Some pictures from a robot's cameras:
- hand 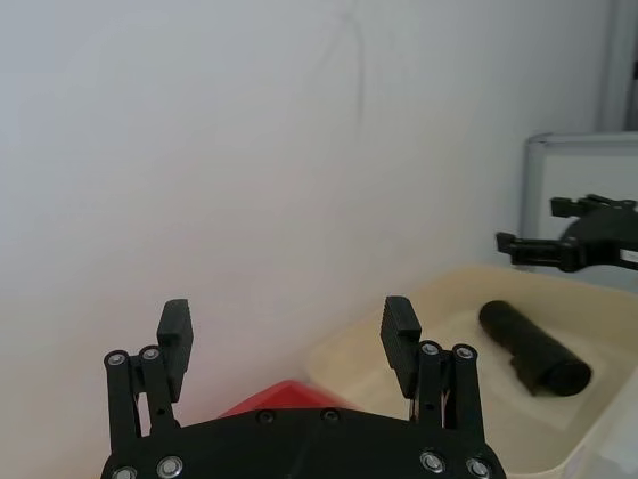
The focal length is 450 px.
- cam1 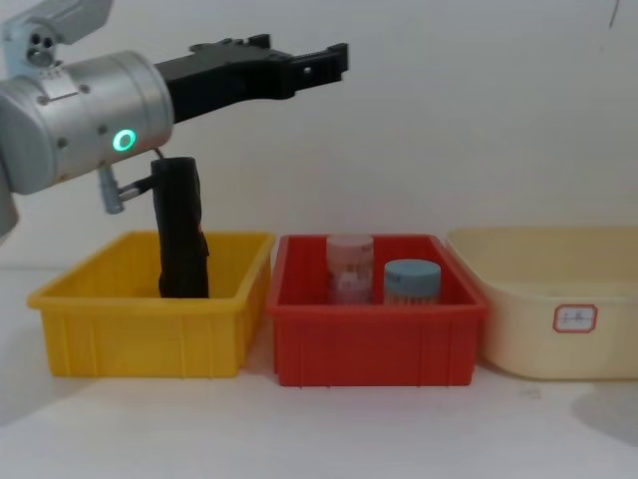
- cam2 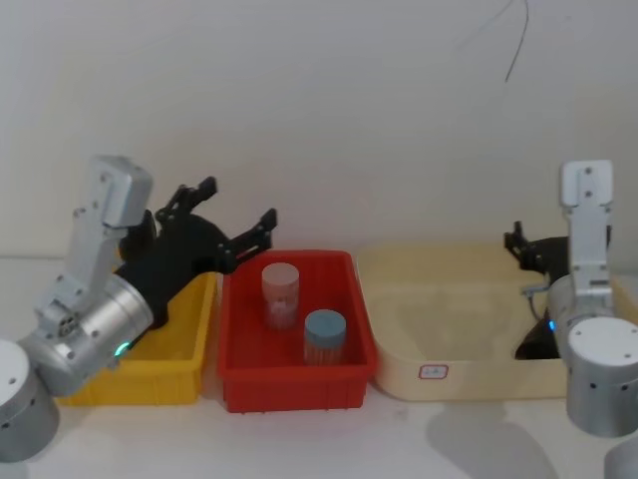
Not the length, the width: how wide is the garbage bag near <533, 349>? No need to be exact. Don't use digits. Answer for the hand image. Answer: Six centimetres
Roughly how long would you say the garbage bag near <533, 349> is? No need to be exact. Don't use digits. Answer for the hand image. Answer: Eighteen centimetres
